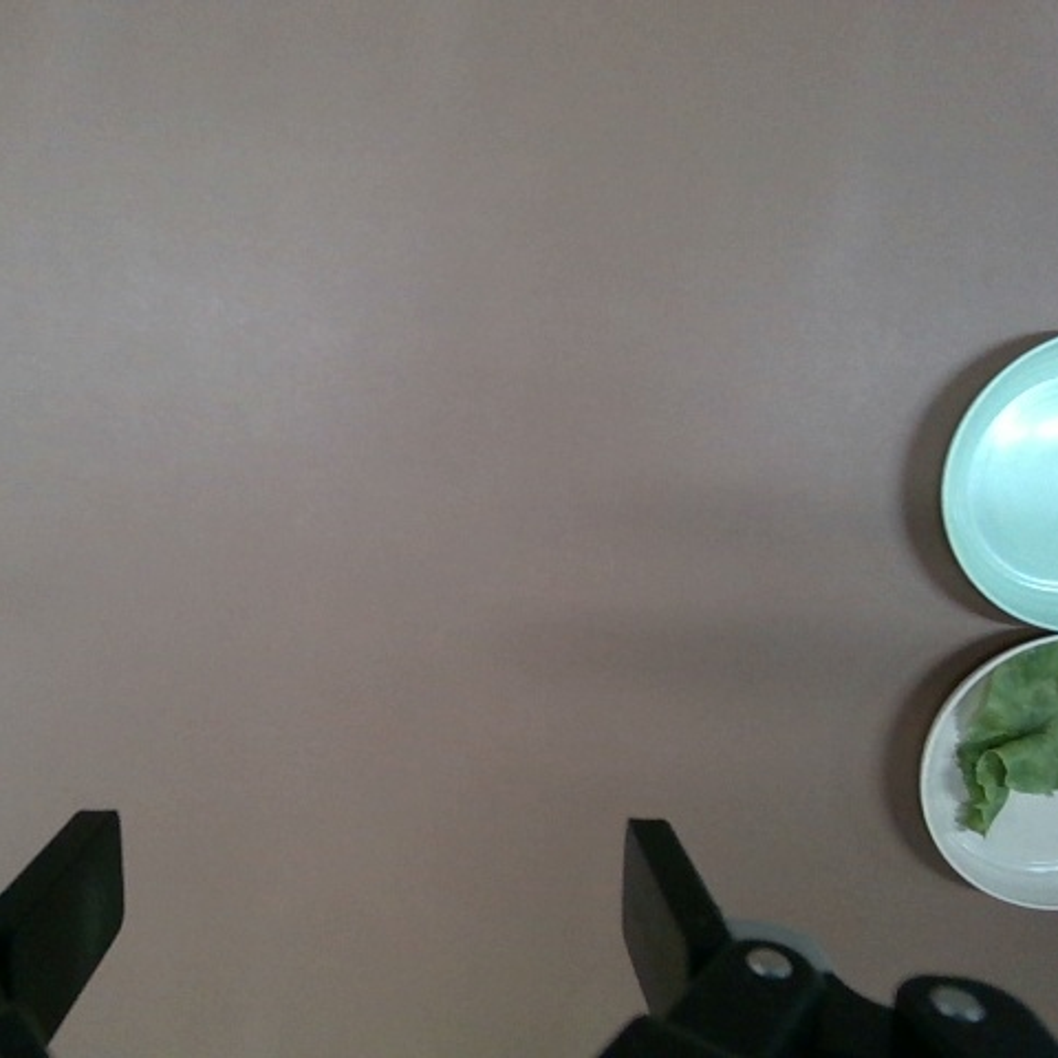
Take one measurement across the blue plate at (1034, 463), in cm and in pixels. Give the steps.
Physical size ~ 18.0 cm
Edges: (1033, 349), (1033, 624)
Size in pixels = 624 - 349 = 275 px
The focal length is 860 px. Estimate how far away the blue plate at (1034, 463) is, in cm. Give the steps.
Depth = focal length * physical size / size in pixels = 860 * 18.0 / 275 = 56.3 cm
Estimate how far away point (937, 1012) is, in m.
0.094
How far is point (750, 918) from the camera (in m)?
0.620
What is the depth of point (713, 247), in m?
0.554
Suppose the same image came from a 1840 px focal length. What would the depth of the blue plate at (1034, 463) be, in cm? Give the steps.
Depth = focal length * physical size / size in pixels = 1840 * 18.0 / 275 = 120.4 cm
